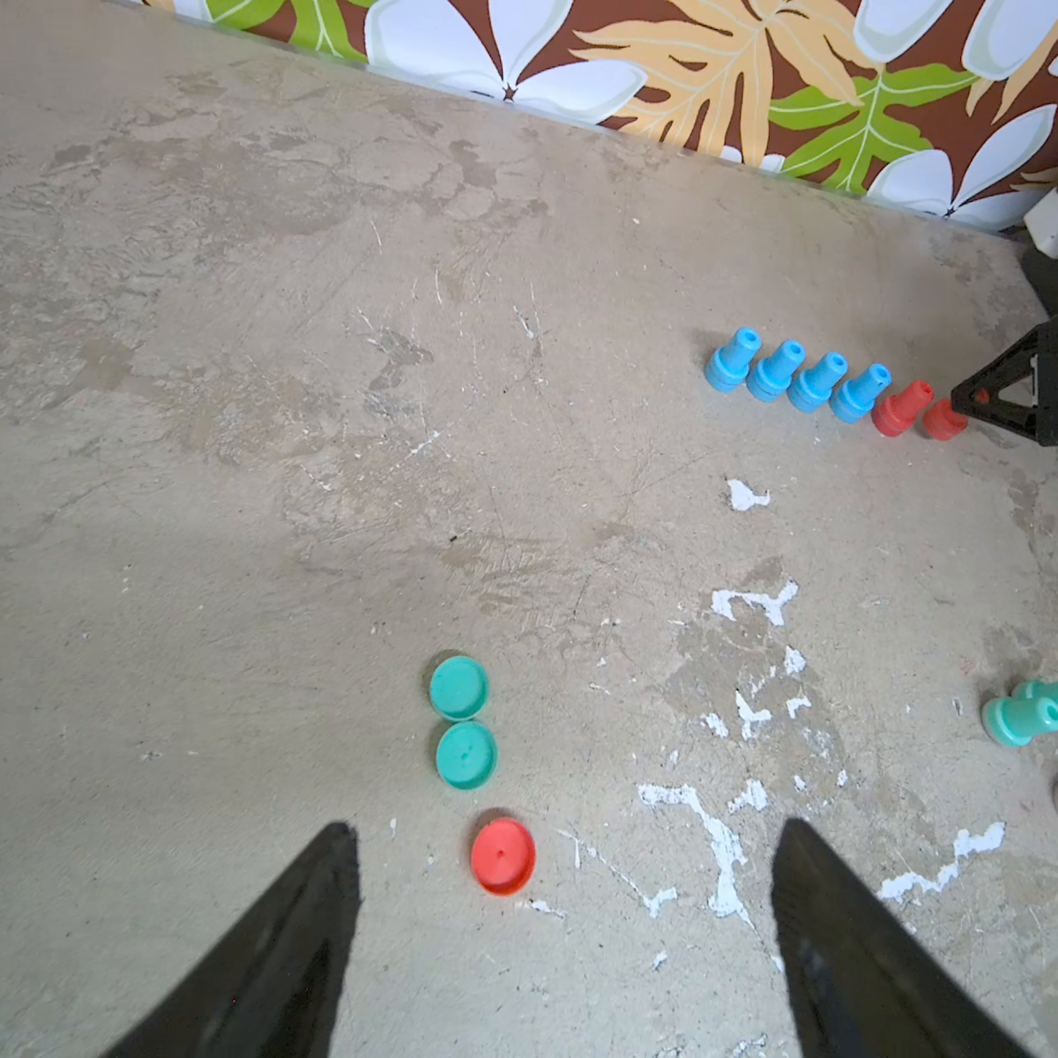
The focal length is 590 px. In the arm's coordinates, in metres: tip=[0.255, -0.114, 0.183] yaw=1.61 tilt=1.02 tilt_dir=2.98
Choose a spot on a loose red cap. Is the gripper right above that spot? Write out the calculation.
Loose red cap: at (502, 856)
Spot straight below the gripper: (440, 873)
Offset right in the image ≈ 0.024 m
Offset up in the image ≈ 0.006 m
Image right, in the arm's axes = (cos(yaw), sin(yaw)) = (cos(1.61), sin(1.61)) = (-0.039, 0.999)
Image up, in the arm's axes = (-sin(yaw), cos(yaw)) = (-0.999, -0.039)
Move = offset right × image right + offset up × image up = 0.024 × (-0.039, 0.999) + 0.006 × (-0.999, -0.039) = (-0.007, 0.024) m
Goal = tip + move = (0.255, -0.114) + (-0.007, 0.024) = (0.248, -0.090) m
Length of the move = √((-0.007)² + 0.024²) = 0.025 m
Lined up (within 0.02 m)? 0.025 ≥ 0.02, so no
